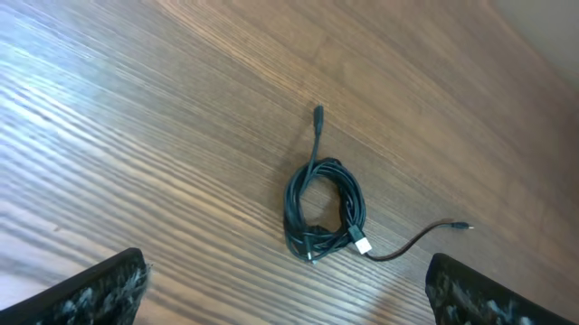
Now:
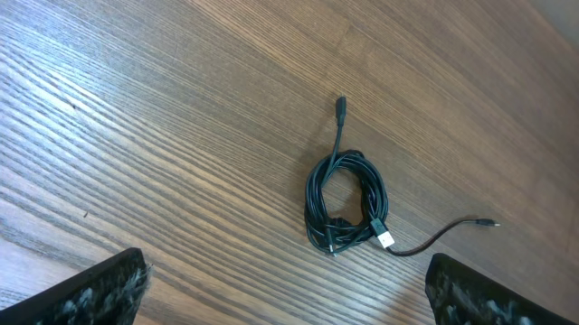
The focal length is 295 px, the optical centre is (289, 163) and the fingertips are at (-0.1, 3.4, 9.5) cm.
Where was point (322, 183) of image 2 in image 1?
[300, 192]
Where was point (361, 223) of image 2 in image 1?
[339, 230]
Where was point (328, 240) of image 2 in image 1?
[306, 248]
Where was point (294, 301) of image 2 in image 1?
[274, 309]
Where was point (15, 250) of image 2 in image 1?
out of view
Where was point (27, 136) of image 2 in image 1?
out of view
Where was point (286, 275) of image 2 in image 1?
[265, 284]
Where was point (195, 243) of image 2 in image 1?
[173, 254]
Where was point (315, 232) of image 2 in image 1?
[293, 240]
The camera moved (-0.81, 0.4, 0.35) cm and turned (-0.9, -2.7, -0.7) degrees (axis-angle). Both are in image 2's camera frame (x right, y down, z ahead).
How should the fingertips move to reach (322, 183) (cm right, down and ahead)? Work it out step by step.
Same point in image 1: (300, 192)
Lens distortion: small
Without the rotation = (300, 192) rotated by (0.9, 2.7, 0.7) degrees = (314, 188)
Shift in x = 314 - 322 = -8 px, too small to triangulate
Estimated depth: about 29.3 cm
Right of the camera = (x - centre x) * depth / focal length = (322 - 289) * 29.3 / 295 = 3.3 cm
Down from the camera = (y - centre y) * depth / focal length = (183 - 163) * 29.3 / 295 = 2.0 cm
Offset = (right, down, depth) - fingertips = (3.3, 2.0, 29.3) - (-0.1, 3.4, 9.5) = (3.4, -1.4, 19.8) cm
Would closing now pinch that exact spot? no
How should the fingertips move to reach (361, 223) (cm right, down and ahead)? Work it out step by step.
Same point in image 1: (339, 230)
Lens distortion: small
Without the rotation = (339, 230) rotated by (0.9, 2.7, 0.7) degrees = (352, 226)
Shift in x = 352 - 361 = -9 px, too small to triangulate
Estimated depth: about 29.9 cm
Right of the camera = (x - centre x) * depth / focal length = (361 - 289) * 29.9 / 295 = 7.3 cm
Down from the camera = (y - centre y) * depth / focal length = (223 - 163) * 29.9 / 295 = 6.1 cm
Offset = (right, down, depth) - fingertips = (7.3, 6.1, 29.9) - (-0.1, 3.4, 9.5) = (7.4, 2.7, 20.4) cm
Would closing now pinch that exact spot? no
